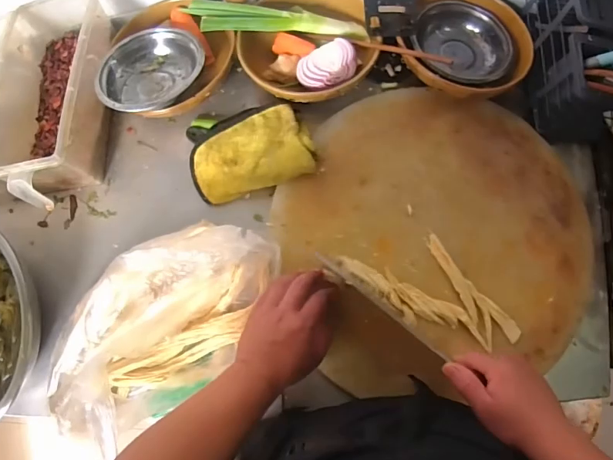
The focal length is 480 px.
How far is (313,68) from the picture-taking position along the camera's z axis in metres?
0.593

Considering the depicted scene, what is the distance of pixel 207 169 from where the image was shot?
60.3cm

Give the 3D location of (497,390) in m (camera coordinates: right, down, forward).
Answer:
(0.182, 0.149, 0.406)

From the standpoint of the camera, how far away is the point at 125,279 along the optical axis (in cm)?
51.6

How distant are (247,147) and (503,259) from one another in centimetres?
35.5

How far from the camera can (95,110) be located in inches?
23.54

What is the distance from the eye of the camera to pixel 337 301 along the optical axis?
21.68 inches

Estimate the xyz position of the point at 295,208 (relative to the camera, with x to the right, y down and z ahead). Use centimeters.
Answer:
(-1.4, -2.7, 60.0)

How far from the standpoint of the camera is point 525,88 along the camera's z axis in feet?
2.052

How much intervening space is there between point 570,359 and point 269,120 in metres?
0.514

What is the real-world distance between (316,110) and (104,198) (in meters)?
0.323

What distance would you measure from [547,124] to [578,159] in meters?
0.075

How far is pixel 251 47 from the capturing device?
64.9 centimetres

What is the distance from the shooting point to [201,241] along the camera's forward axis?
50.5cm

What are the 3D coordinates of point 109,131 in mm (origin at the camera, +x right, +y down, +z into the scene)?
(-295, -156, 661)

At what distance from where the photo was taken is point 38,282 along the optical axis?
0.628 m

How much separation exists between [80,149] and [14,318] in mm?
243

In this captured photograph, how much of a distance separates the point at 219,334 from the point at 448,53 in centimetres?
50.8
